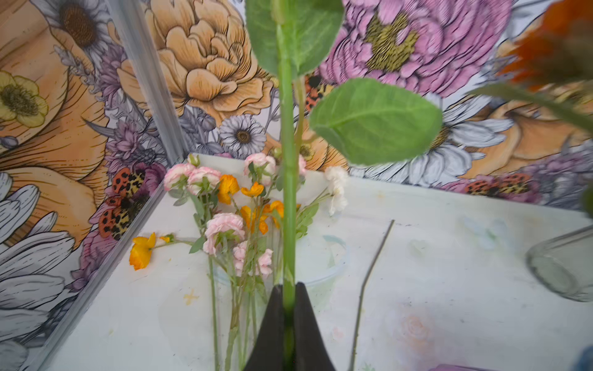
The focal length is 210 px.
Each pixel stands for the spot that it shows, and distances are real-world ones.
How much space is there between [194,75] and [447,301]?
2.191 feet

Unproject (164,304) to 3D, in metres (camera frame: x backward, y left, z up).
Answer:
(-0.345, 0.205, -0.194)

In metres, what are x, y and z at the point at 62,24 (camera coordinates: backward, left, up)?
(-0.303, 0.331, 0.210)

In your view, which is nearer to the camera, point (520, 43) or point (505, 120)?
point (520, 43)

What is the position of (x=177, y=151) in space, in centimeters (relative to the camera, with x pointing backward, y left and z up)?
(-59.8, 32.1, 7.1)

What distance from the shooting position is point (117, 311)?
13.11 inches

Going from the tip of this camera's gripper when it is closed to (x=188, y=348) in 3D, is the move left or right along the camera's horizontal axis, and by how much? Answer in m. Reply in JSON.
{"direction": "left", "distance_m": 0.148}

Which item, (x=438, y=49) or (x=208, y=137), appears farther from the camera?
(x=208, y=137)

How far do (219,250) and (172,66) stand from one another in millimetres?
392

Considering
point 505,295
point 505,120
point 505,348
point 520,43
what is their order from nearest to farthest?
point 505,348 → point 520,43 → point 505,295 → point 505,120

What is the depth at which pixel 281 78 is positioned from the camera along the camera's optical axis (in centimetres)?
7.6

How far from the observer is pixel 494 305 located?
379 millimetres

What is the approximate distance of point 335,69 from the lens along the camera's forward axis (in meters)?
0.43

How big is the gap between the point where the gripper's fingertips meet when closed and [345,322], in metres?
0.32

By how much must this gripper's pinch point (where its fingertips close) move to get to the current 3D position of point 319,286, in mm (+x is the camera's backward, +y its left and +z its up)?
(-286, -57, -133)

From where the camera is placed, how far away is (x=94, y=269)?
0.41m

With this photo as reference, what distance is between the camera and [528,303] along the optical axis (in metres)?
0.39

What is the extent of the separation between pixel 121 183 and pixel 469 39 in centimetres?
72.1

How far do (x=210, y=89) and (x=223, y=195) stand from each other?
0.24m

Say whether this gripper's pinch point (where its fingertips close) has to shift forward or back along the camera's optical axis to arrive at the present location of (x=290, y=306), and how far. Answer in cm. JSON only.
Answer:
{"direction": "back", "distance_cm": 1.7}

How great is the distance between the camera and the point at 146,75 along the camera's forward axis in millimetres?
452

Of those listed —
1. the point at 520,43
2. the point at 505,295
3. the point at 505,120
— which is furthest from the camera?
the point at 505,120

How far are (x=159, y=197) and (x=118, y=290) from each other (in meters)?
0.20

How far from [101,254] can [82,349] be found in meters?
0.17

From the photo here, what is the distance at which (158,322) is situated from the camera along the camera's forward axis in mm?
327

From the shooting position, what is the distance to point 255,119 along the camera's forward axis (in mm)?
529

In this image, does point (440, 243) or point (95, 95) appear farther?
point (440, 243)
